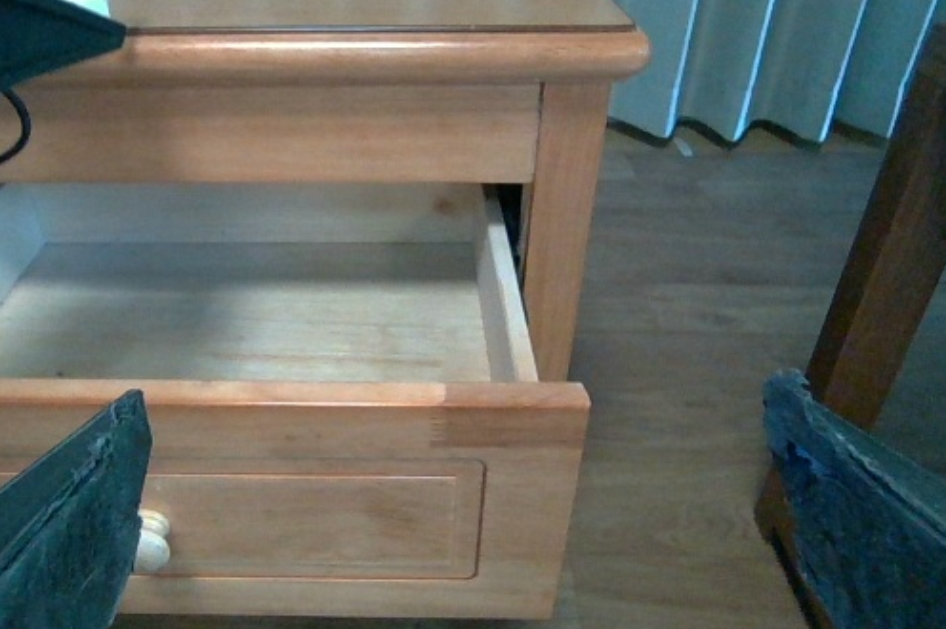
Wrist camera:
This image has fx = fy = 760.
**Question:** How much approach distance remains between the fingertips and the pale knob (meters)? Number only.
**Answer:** 0.131

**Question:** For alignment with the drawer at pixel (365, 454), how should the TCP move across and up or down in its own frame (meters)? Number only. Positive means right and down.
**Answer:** -0.017, 0.160

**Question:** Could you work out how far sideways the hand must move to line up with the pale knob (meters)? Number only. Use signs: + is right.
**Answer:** -0.106

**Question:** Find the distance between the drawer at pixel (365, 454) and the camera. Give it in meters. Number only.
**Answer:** 0.308

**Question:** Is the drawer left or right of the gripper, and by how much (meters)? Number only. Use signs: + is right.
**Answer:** -0.017

